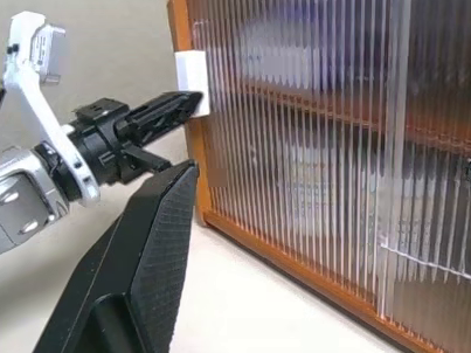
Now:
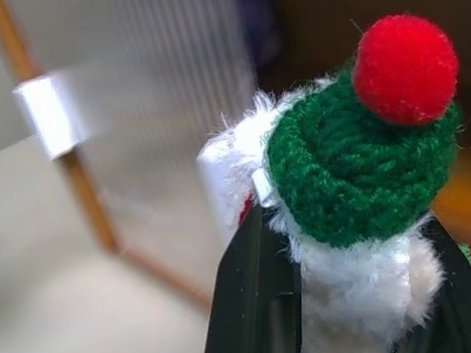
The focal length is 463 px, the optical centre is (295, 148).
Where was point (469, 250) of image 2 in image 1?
on the gripper
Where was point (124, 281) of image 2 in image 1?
[225, 250]
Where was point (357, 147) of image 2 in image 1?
moved
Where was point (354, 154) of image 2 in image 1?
moved
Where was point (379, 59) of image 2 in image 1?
moved
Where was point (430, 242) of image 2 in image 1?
on the gripper
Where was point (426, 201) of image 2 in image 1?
on the gripper
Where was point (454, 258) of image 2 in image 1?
on the gripper
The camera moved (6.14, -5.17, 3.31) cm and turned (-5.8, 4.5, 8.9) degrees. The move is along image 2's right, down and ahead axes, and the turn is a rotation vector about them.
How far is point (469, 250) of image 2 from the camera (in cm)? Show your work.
Same point in image 1: it moves with the camera, so can't triangulate
Depth ≈ 8.7 cm
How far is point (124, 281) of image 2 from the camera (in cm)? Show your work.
Same point in image 1: (225, 250)
Lens distortion: small
With the camera's turn undone = (225, 250) rotated by (5.8, -4.5, -8.9) degrees = (202, 215)
Shift in x = 202 − 124 = 78 px
Pixels from centre = 202 − 295 = -93 px
Depth = (focal length × move right − pixels from centre × move ahead) / shift = (463 × 6.14 − (-93) × 3.31) / 78 = (2842.82 − (-307.83)) / 78 = 3150.65 / 78 = 40.4 cm
